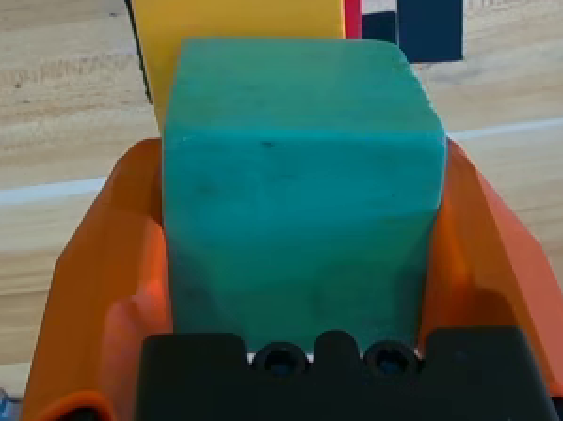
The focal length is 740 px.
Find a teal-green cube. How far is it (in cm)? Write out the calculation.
Position in the image: (305, 143)
Opposite edges: (164, 192), (439, 196)
Size in the image = sqrt((439 - 164)^2 + (196 - 192)^2) = 275 px
Physical size: about 4.0 cm
Depth = focal length * physical size / size in the image = 740 * 4.0 / 275 = 10.8 cm
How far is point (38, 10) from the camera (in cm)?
22.8
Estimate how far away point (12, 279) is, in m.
0.290
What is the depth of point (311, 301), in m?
0.118
